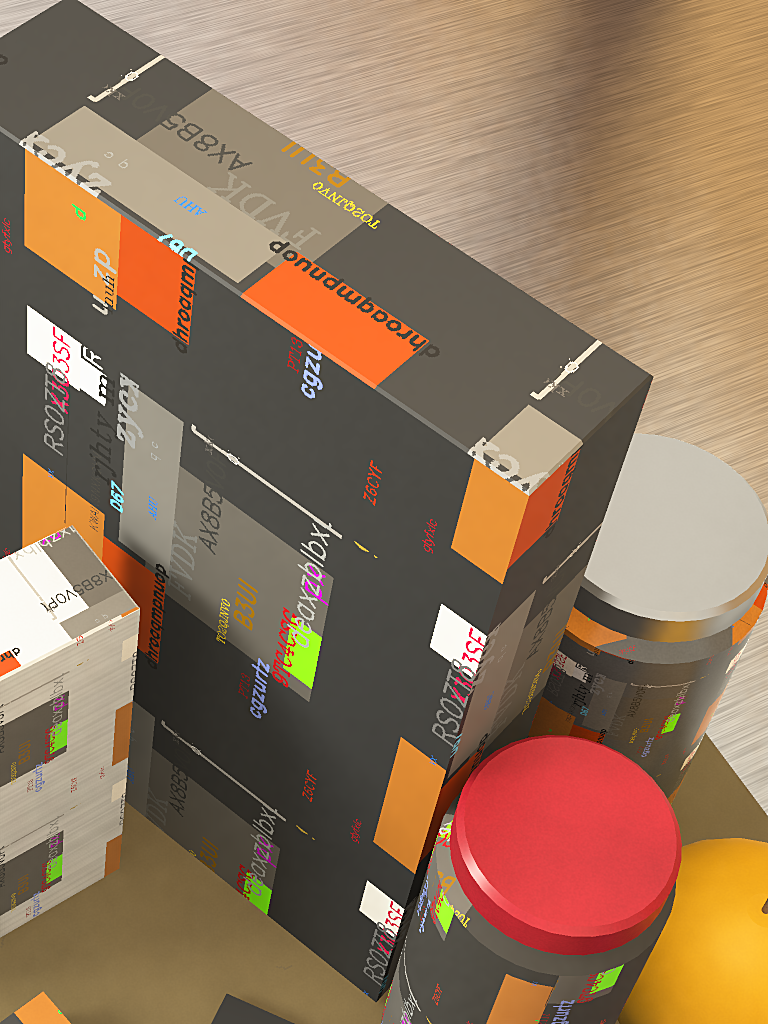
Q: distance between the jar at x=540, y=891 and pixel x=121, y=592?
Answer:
approximately 147 millimeters
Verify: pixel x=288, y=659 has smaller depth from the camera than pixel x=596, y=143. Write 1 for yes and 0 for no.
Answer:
1
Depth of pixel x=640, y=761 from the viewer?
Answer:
approximately 696 millimeters
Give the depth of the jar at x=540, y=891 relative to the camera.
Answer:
approximately 582 millimeters
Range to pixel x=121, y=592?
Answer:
approximately 613 millimeters
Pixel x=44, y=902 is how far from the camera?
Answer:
approximately 710 millimeters
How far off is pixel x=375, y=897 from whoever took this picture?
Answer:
approximately 668 millimeters
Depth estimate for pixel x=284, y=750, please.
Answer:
approximately 651 millimeters
